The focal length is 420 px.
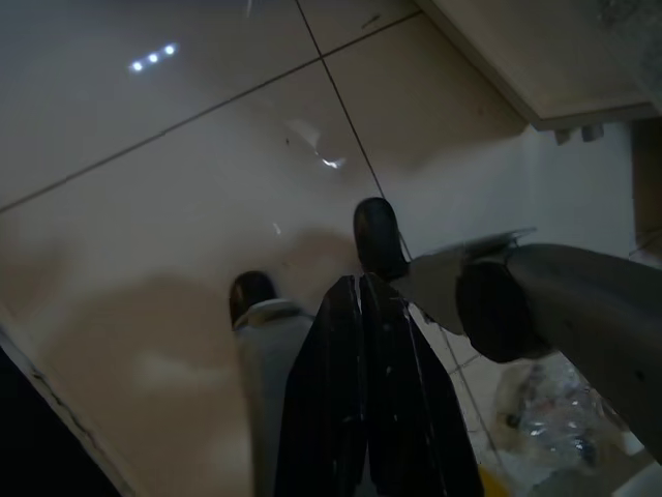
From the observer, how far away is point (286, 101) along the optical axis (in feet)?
1.899

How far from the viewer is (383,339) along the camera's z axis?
8.0 cm

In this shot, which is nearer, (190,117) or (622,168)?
(190,117)

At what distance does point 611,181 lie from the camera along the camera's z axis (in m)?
0.767

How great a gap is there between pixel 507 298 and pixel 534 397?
1.670ft

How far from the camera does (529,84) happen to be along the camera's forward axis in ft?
1.915

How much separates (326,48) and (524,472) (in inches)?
30.39

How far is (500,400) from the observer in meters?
0.695

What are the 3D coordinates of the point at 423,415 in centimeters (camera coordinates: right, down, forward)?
(1.4, 2.7, 6.8)

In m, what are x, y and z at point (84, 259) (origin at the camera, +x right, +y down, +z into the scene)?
(-0.324, 0.015, 0.541)

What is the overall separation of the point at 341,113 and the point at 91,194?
1.147ft

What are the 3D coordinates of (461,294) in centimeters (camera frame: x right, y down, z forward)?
(10.5, 3.9, 35.1)

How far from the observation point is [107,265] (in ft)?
1.803

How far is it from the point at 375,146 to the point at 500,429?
0.510m

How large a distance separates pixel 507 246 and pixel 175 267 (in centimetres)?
42.8

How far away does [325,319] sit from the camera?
3.40 inches

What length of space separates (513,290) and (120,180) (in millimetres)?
485

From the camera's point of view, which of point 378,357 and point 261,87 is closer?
point 378,357

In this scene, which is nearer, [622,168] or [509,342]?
[509,342]

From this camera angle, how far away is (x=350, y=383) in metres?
0.072

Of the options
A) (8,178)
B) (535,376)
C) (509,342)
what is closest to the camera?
(509,342)

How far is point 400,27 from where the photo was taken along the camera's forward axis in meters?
0.600

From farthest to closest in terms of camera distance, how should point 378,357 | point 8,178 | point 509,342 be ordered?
point 8,178, point 509,342, point 378,357
